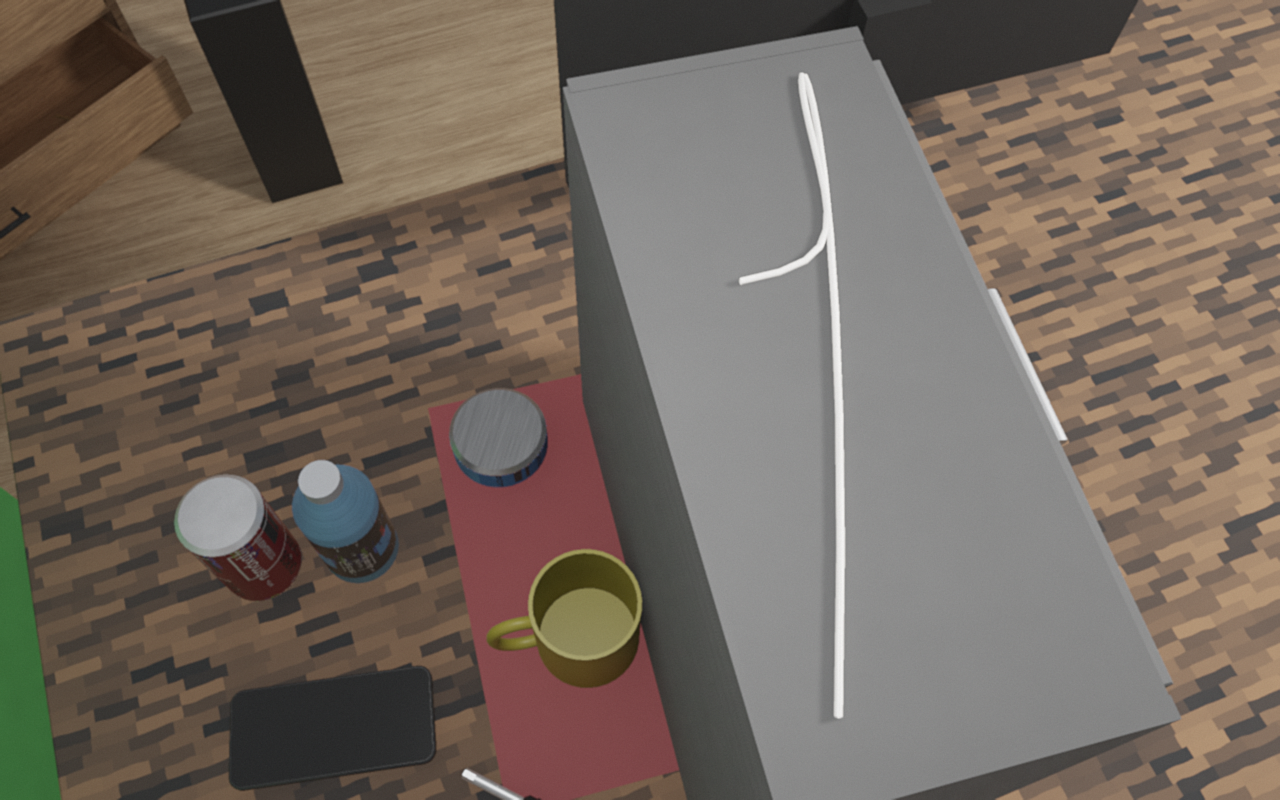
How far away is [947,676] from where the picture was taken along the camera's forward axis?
1.626 feet

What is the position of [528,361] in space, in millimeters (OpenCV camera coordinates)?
(-104, -36, 1032)

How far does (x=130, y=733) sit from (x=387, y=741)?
20.5 cm

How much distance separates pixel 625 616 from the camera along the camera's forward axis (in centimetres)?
91.8

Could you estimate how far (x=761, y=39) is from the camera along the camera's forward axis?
2.884ft

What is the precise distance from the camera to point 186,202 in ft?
7.130

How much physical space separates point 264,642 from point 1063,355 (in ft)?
2.506

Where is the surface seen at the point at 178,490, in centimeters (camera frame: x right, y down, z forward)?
(-40.5, 7.9, 96.6)

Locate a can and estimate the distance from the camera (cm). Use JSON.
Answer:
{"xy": [238, 537], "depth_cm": 82.0}

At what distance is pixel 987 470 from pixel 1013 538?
36 millimetres

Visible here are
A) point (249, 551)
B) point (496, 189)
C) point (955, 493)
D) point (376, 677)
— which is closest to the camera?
point (955, 493)

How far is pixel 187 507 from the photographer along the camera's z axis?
0.830m

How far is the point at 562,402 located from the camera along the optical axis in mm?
1012

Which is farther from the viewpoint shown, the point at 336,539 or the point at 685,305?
the point at 336,539

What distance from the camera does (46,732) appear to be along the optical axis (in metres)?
1.195

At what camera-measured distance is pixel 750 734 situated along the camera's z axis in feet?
1.612

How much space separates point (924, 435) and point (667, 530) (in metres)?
0.155

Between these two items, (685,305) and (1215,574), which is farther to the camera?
(1215,574)
